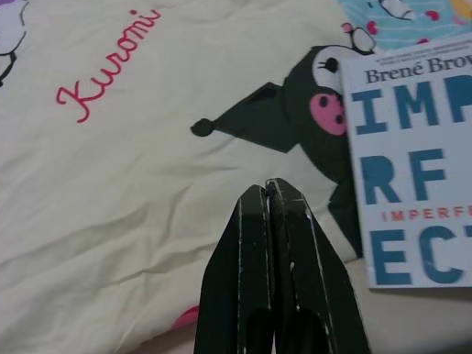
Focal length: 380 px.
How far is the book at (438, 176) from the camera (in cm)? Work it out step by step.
True span ≈ 19.6 cm
Endpoints: (436, 41), (441, 286)
Apparent span = √((441 - 436)² + (286 - 41)²) = 245 px
Depth = focal length × true span / apparent span = 380 × 19.6 / 245 = 30.4 cm
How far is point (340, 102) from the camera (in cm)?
32.6
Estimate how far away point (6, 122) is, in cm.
33.2
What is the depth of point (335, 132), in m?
0.315
